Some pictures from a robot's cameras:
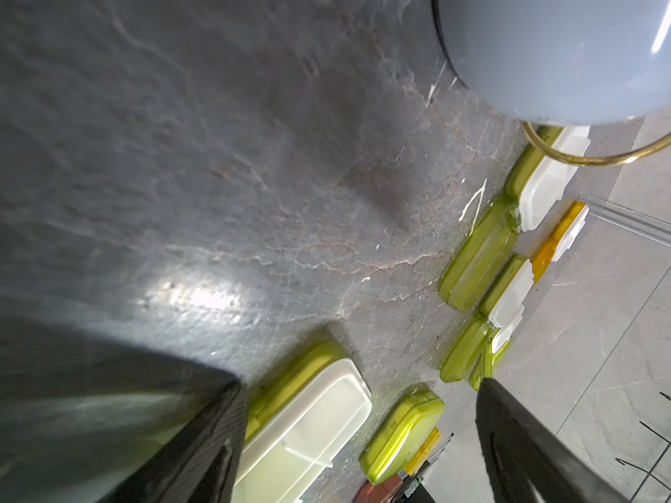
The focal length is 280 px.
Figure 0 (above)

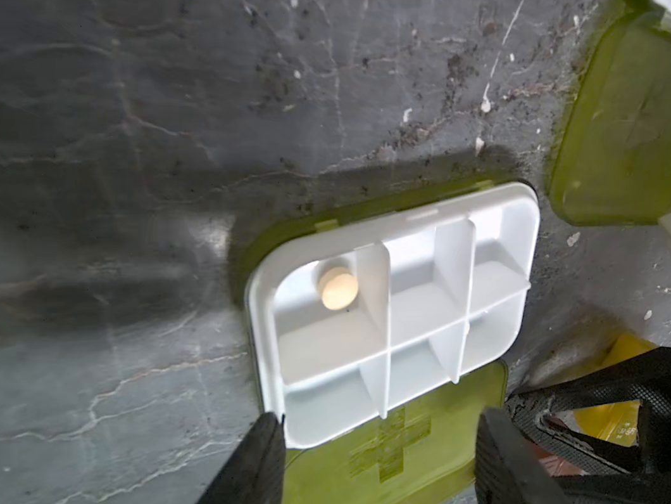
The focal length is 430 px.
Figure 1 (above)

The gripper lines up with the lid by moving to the right.
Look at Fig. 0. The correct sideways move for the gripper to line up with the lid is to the right.
